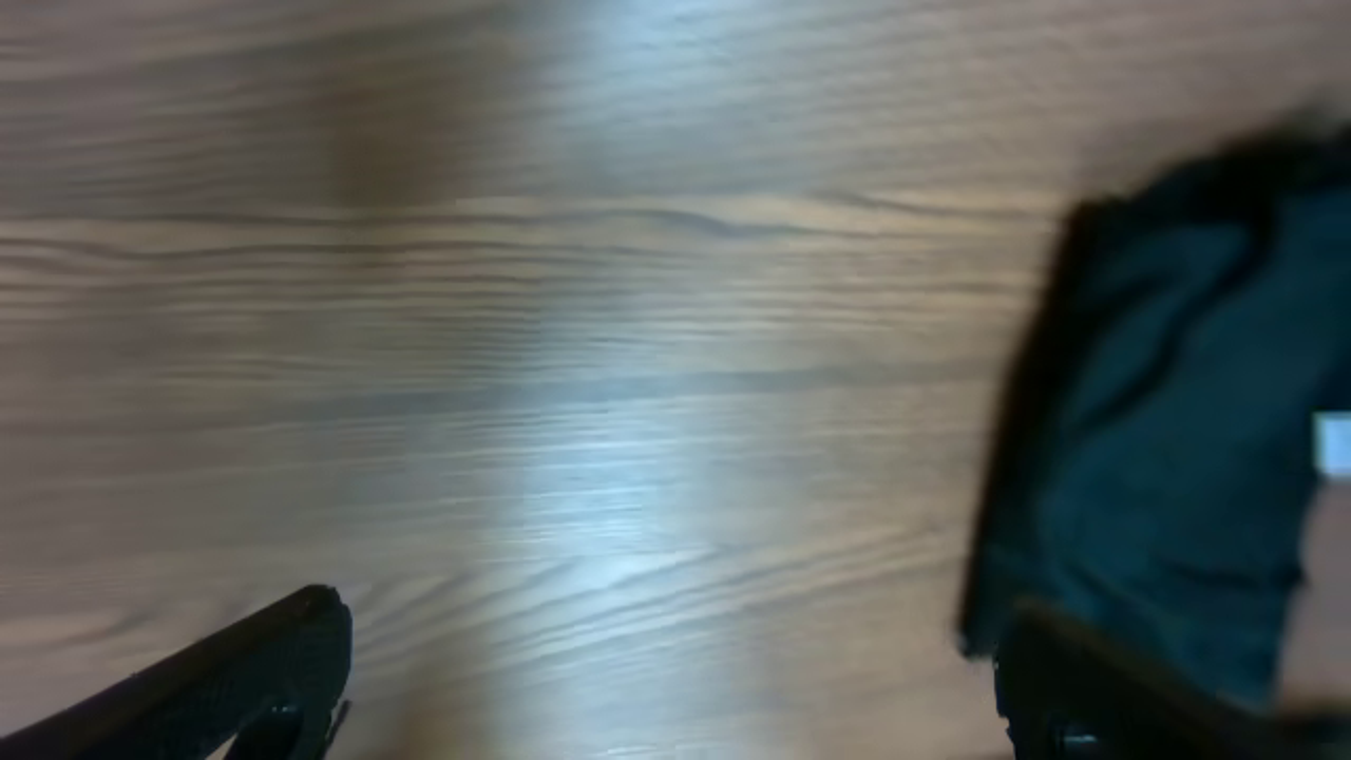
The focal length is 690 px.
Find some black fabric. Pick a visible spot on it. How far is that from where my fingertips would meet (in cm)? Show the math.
Where the fingertips would meet: pixel (670, 623), depth ≈ 9.5 cm
Black fabric: pixel (1185, 366), depth ≈ 28.5 cm
Forward = object depth − fingertip depth = 28.5 − 9.5 = 19.0 cm
Right of the fingertips ≈ 21.4 cm
Down from the fingertips ≈ -4.0 cm
Distance = √(forward² + right² + down²) = √(19.0² + 21.4² + (-4.0)²) = 28.9 cm
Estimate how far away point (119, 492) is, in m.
0.262
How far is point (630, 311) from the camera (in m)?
0.264
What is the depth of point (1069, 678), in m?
0.079
